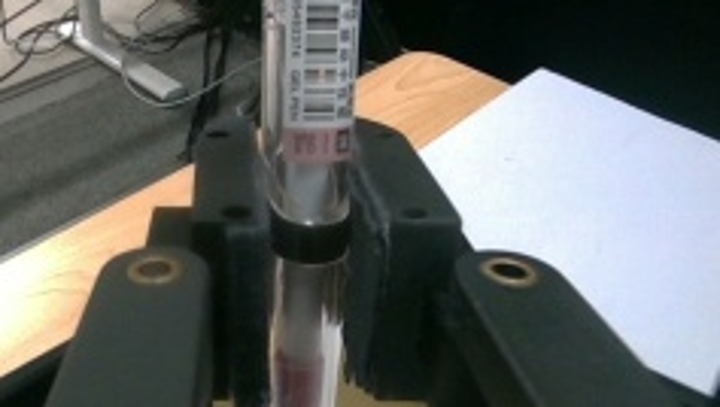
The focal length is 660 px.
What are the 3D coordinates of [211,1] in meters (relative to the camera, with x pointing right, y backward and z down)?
(-0.409, -1.787, -0.552)

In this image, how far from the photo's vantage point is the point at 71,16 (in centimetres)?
185.7

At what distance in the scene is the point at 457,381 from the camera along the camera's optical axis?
0.082 metres

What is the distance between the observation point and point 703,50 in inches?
41.60

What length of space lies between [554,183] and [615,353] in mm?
339

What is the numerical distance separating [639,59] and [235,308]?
115.9 cm

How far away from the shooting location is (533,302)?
78 mm

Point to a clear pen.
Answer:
(311, 101)

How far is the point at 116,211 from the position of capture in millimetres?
358

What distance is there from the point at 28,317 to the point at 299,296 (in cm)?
24.7

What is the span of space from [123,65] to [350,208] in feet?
5.669

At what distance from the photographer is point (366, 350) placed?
92mm

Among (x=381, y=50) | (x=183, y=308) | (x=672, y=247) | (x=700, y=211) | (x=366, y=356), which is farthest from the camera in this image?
(x=381, y=50)

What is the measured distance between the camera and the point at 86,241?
13.26 inches

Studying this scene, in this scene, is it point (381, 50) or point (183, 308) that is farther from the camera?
point (381, 50)

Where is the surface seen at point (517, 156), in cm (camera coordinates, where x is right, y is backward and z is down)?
(9.1, -41.6, -2.7)

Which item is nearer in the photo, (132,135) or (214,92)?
(132,135)

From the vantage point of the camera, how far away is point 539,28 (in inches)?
48.87
